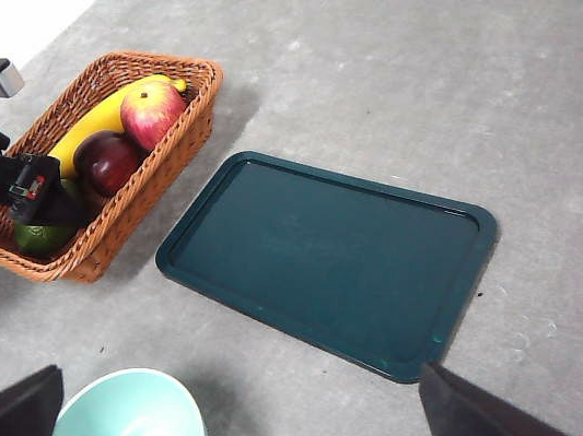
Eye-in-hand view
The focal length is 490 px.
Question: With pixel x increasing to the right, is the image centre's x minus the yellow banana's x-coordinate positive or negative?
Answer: positive

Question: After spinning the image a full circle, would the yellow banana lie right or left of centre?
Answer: left

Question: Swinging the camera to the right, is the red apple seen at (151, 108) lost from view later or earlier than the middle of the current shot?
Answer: earlier

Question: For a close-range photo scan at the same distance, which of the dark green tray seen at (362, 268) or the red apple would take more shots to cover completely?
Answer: the dark green tray

